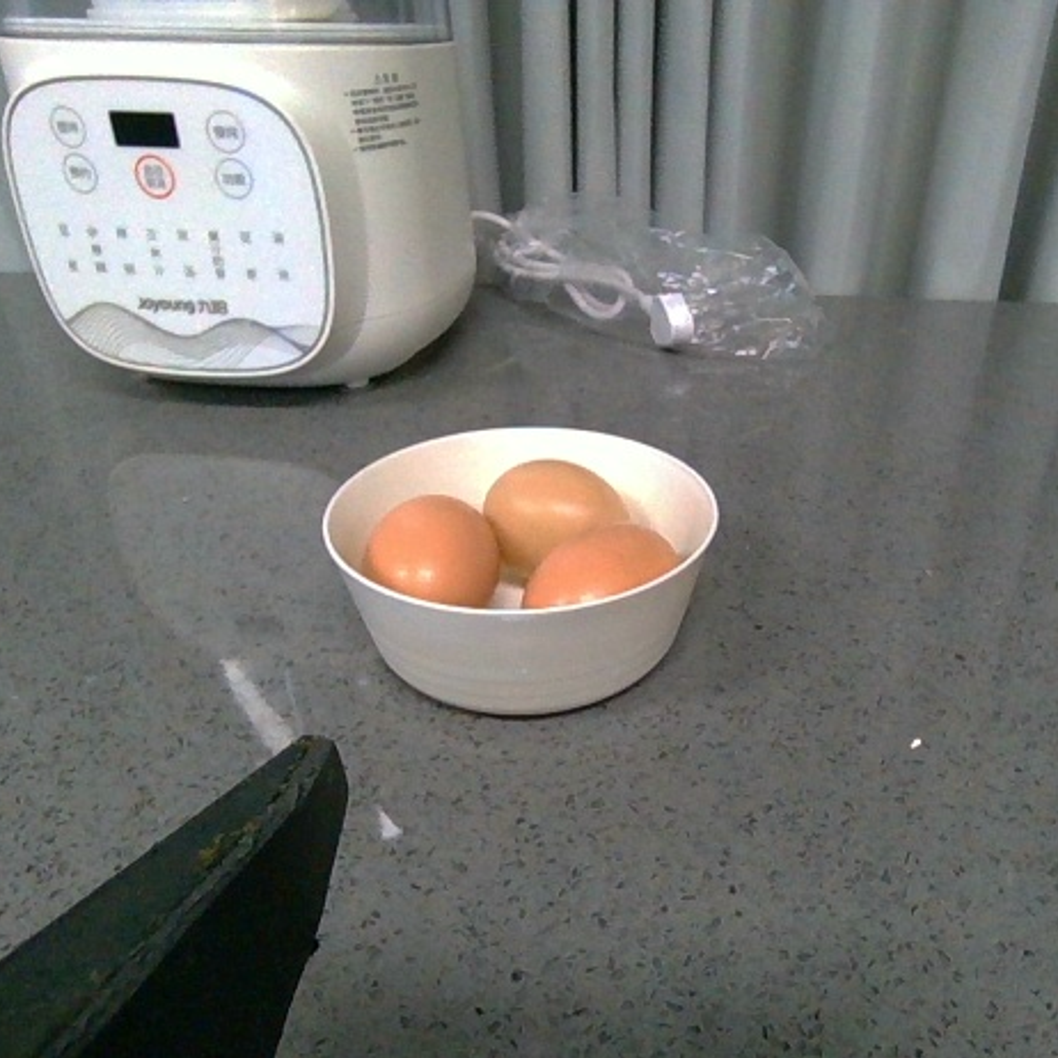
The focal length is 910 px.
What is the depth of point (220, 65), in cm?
38.2
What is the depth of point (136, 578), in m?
0.330
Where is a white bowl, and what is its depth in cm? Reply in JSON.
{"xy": [502, 658], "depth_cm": 24.2}
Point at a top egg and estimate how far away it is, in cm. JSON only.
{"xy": [548, 502], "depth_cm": 29.4}
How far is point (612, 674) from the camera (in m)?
0.261
